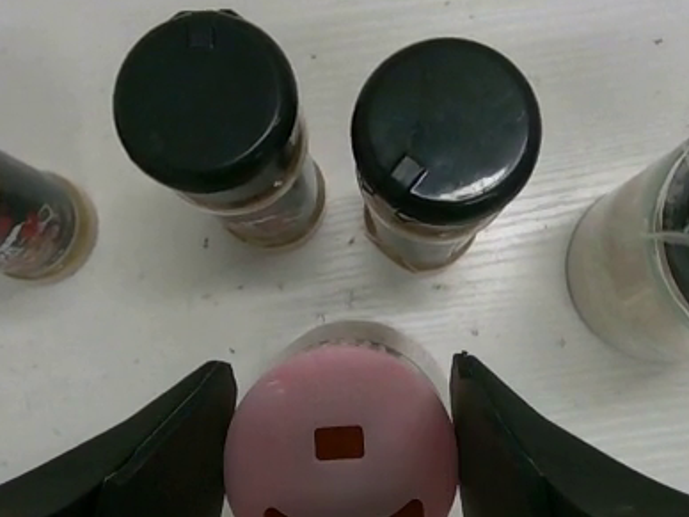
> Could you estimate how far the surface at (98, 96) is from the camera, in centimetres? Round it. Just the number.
27
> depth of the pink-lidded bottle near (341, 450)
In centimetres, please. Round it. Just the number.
13
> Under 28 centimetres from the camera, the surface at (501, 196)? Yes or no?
yes
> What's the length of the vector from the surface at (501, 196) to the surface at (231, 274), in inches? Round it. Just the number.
5
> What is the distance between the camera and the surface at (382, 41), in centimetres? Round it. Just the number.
26
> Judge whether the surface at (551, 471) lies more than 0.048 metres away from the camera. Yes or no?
yes
